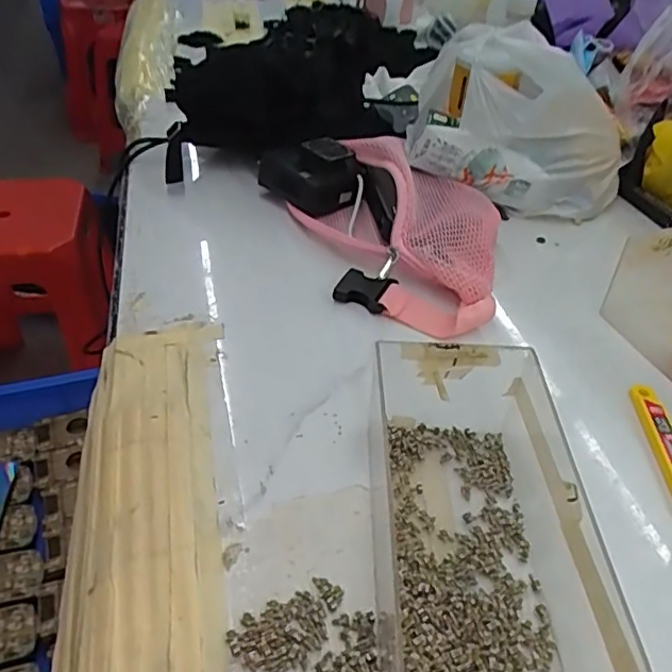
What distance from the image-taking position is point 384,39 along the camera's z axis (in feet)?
3.160

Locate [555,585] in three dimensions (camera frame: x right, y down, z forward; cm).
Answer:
(10.9, 12.4, 29.9)

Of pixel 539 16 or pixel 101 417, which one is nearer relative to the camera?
pixel 101 417

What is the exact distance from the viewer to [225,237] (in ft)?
1.867

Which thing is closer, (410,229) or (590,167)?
(410,229)

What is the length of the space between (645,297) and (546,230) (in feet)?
0.450

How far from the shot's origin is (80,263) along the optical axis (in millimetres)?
1007

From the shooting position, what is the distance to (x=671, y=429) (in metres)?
0.380

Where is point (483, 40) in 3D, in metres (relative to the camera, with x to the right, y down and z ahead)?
(0.135, -0.271, 0.553)

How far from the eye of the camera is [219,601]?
29.0cm

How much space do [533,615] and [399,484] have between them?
93 mm

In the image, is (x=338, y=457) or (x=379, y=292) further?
(x=379, y=292)

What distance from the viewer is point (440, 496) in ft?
1.114

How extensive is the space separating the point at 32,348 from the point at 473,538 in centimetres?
145.2

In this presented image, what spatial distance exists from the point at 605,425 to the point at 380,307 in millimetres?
179

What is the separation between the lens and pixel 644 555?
1.026 feet

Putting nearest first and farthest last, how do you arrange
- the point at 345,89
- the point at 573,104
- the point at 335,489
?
the point at 335,489, the point at 573,104, the point at 345,89

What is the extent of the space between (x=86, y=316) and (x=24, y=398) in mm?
807

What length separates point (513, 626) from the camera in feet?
0.929

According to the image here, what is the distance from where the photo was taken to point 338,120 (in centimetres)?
64.2

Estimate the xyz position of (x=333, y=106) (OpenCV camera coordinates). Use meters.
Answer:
(-0.003, -0.237, 0.624)

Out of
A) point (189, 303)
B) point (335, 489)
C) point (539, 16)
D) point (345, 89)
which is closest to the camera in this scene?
point (335, 489)

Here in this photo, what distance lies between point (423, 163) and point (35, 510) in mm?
528
